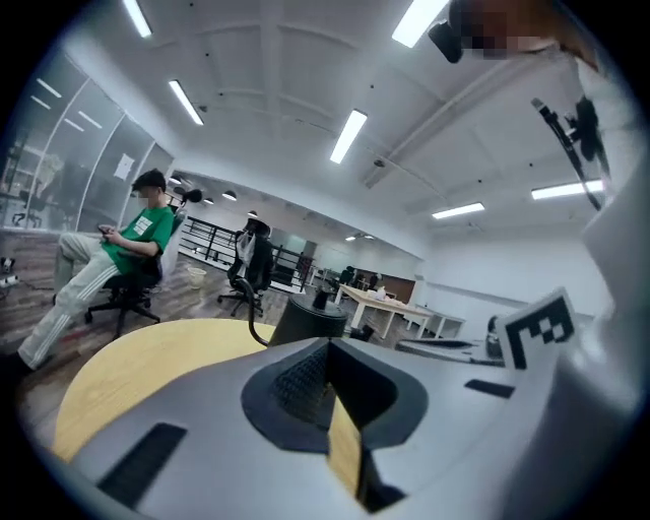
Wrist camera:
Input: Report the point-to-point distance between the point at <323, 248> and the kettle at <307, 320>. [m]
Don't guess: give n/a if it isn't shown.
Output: 5.60 m
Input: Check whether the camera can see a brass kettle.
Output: nope
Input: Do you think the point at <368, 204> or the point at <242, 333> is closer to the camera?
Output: the point at <242, 333>
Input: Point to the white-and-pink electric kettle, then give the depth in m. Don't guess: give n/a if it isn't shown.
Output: n/a
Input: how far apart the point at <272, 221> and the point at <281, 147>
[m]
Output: 2.60 m
